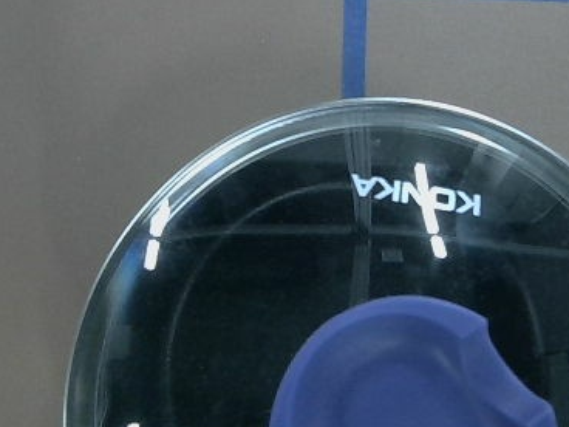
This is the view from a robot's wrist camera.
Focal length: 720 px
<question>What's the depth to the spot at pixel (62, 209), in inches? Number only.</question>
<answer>11.8</answer>
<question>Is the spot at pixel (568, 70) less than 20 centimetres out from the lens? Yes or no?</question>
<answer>No</answer>
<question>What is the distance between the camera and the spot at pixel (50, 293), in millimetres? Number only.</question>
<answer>298</answer>
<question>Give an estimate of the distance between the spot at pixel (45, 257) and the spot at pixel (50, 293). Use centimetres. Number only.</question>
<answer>1.5</answer>
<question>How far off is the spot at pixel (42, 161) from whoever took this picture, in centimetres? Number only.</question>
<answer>30.2</answer>
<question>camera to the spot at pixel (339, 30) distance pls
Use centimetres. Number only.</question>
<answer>30.4</answer>
